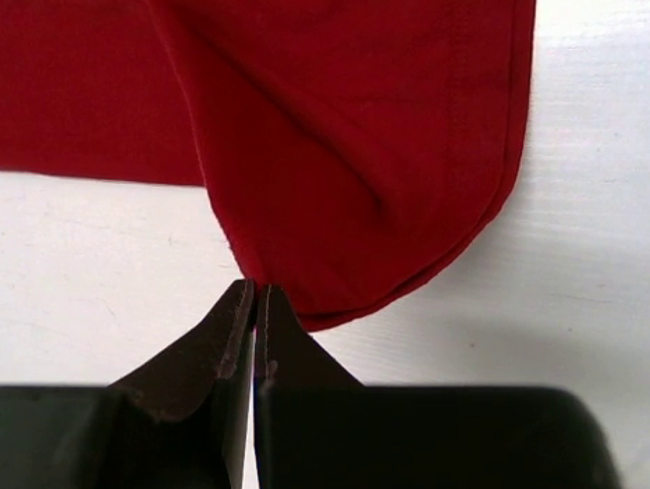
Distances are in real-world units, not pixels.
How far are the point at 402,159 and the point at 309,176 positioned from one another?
42mm

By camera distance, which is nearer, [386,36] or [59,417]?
[59,417]

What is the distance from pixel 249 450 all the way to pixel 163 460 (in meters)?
0.280

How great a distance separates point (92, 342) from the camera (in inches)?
13.20

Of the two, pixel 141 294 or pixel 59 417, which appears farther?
pixel 141 294

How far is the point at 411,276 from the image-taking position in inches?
9.25

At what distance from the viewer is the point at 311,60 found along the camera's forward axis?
24.5 cm

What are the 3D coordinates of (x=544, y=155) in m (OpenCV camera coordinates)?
(0.089, -0.036, 0.228)

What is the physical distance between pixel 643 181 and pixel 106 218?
26.7 cm

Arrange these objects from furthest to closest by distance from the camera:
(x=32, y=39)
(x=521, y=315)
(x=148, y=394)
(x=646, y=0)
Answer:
(x=32, y=39) > (x=521, y=315) > (x=646, y=0) > (x=148, y=394)

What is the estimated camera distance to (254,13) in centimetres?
24.7

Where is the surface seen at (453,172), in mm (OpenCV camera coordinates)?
(53, -30, 233)

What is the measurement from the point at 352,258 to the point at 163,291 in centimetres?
12.7

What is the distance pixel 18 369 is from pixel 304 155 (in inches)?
10.58

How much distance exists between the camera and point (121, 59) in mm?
270

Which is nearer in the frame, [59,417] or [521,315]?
[59,417]

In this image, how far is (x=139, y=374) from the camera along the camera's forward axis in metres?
0.084

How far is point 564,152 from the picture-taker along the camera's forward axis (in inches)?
8.90

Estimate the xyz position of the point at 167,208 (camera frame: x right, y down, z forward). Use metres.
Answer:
(-0.087, -0.020, 0.294)

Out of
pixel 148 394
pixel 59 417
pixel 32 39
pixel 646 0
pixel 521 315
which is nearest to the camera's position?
pixel 59 417

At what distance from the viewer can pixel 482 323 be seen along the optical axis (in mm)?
253

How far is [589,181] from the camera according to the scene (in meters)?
0.225

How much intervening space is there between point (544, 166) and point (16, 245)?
0.314 meters
